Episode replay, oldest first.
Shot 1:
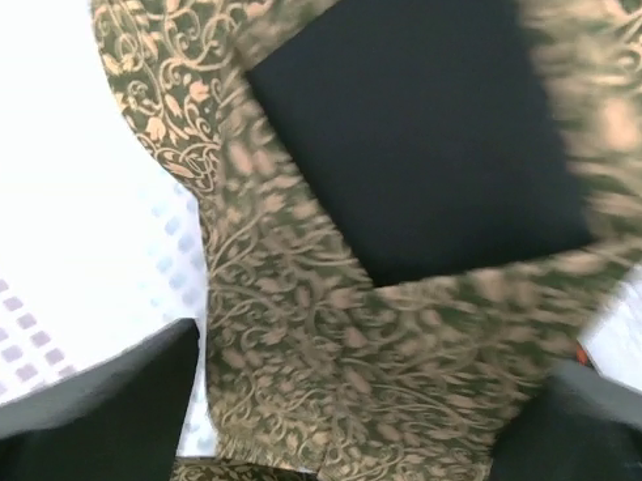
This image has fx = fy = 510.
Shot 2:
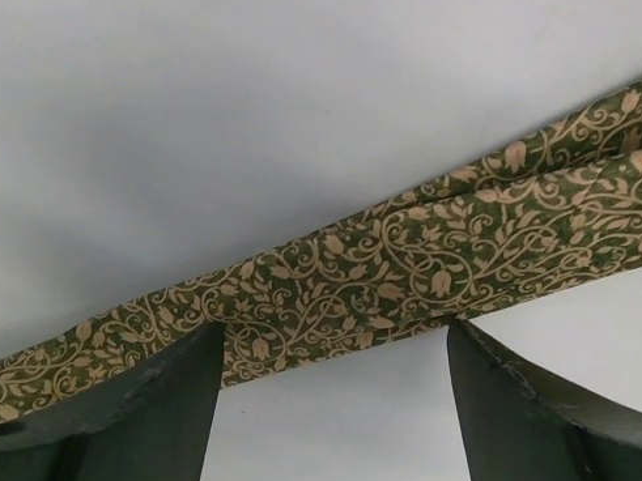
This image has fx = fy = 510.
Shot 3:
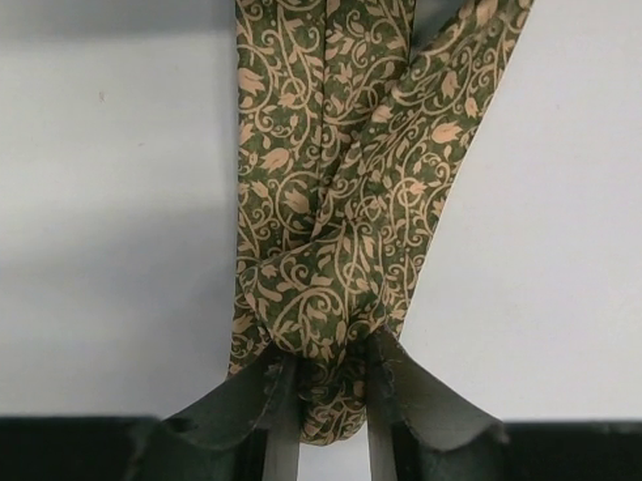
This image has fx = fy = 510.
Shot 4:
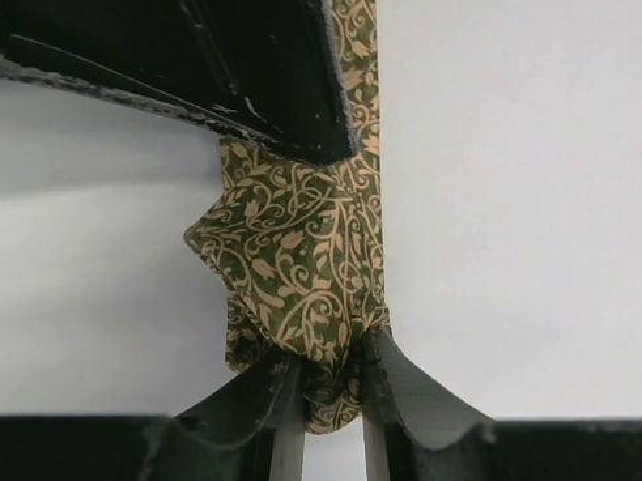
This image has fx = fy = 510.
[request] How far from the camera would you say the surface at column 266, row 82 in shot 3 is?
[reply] 144 mm
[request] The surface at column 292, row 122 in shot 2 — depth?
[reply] 139 mm
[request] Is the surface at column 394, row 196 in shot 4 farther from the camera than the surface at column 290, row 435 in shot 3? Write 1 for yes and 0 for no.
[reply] 1
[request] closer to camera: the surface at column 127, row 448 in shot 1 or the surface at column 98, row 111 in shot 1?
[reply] the surface at column 127, row 448 in shot 1
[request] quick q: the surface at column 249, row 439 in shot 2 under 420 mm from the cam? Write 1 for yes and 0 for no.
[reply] 1
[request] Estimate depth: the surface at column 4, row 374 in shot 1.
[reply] 231 mm
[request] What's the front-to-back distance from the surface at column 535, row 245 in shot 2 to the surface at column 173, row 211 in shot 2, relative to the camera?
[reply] 27 mm
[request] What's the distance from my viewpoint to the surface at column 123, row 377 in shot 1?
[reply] 99 mm
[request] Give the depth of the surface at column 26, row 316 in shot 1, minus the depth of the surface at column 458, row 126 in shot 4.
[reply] 77 mm
